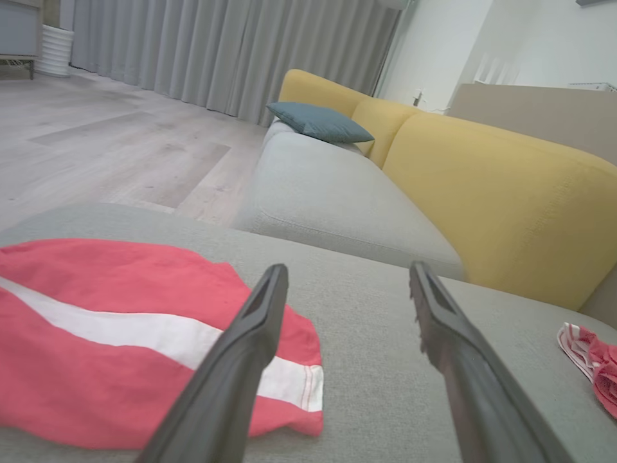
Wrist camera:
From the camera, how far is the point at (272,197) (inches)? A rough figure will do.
Roughly 29 in from the viewpoint.
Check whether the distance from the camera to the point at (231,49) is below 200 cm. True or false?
False
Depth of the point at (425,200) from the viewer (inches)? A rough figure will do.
Looks like 44 in.
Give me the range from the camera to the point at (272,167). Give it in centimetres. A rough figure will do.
About 95 cm.
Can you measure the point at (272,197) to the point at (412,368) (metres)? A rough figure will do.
I get 0.52 m.
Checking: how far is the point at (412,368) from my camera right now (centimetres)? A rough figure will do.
It's roughly 29 cm from the lens.
